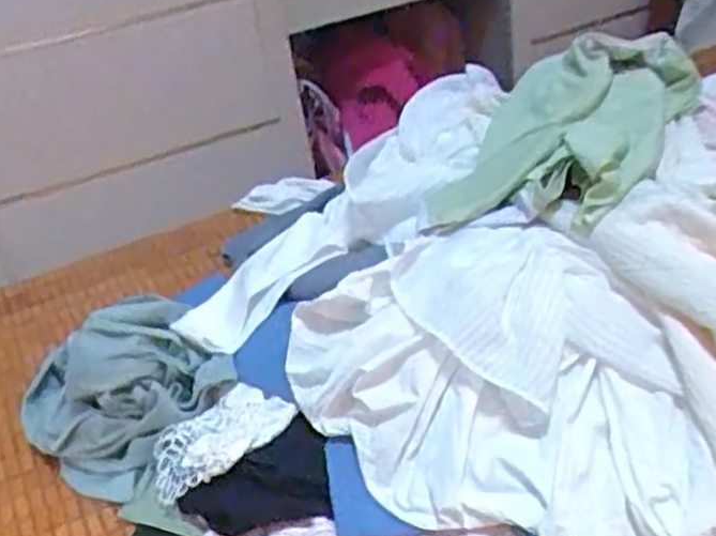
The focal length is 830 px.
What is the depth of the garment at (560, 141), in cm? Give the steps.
Endpoints: (424, 226), (694, 65)
Physical span: about 31.0 cm
Apparent span = sqrt((694 - 424)^2 + (226 - 65)^2) = 314 px
Depth = focal length * physical span / apparent span = 830 * 31.0 / 314 = 81.9 cm
